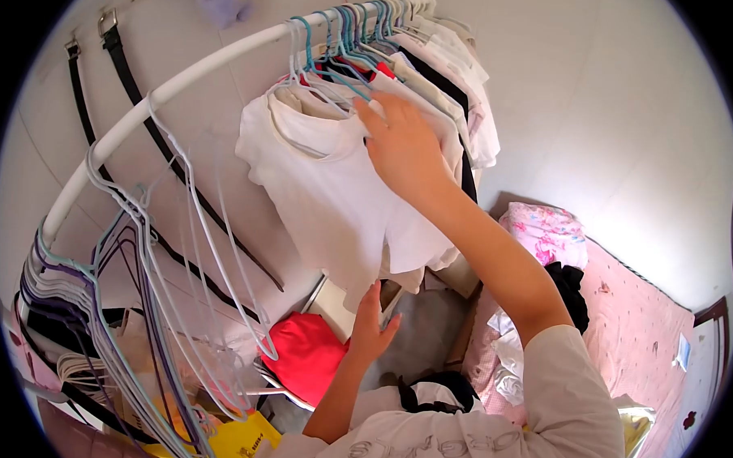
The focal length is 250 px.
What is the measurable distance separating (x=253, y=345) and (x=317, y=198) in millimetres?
763

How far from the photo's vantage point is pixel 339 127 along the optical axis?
1.056 ft

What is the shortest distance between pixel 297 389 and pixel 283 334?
228 millimetres

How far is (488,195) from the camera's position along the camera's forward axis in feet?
3.83

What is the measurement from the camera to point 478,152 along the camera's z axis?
0.57 metres

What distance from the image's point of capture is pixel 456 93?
0.42 meters

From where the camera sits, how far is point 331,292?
113.8cm

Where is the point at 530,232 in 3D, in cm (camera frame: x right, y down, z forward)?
(67.1, 0.8, 85.8)

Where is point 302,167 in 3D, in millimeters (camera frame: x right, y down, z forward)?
(-112, -109, 418)

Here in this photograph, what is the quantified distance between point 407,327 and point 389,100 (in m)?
1.25

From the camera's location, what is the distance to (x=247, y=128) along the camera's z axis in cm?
44.7

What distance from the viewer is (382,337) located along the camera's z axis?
0.38m

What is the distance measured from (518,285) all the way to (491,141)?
43.9cm

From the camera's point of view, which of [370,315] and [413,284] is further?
[413,284]

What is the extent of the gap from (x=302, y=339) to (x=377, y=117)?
2.874 feet

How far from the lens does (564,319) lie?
0.22 metres

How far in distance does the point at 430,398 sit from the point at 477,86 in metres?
0.67

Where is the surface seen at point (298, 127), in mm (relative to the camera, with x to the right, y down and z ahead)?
(-110, -165, 371)

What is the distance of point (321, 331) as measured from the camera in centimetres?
94.1
